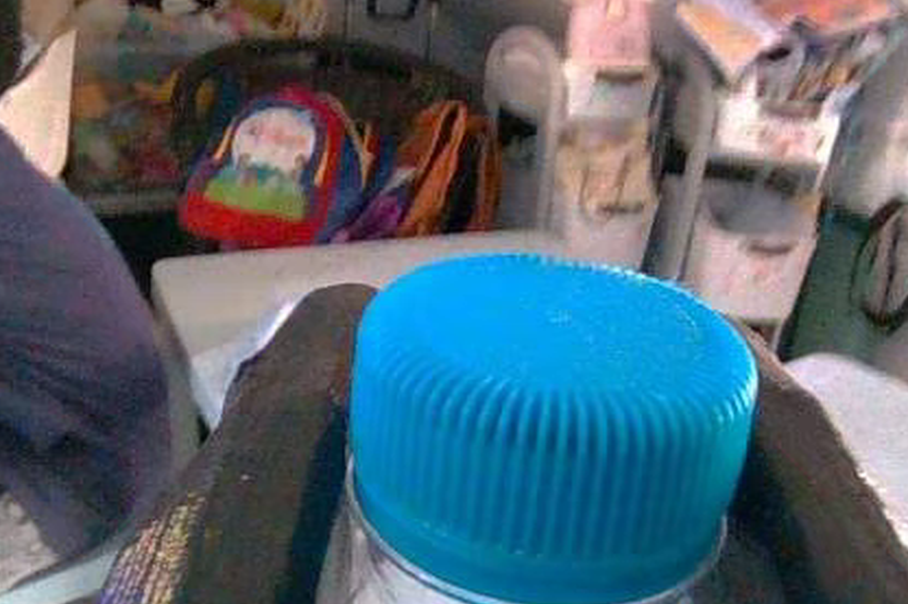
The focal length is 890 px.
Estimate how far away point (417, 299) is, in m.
0.068
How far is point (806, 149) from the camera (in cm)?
138.3
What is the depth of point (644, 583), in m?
0.063
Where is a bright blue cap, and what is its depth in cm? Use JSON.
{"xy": [551, 413], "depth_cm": 5.8}
